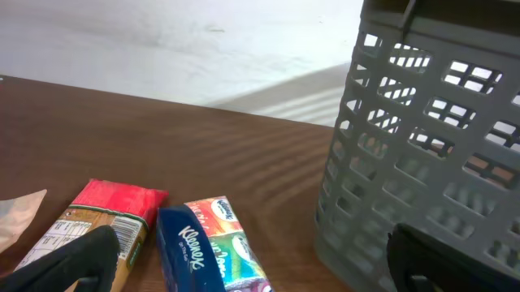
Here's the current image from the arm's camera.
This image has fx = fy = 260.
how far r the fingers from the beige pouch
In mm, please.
290 millimetres
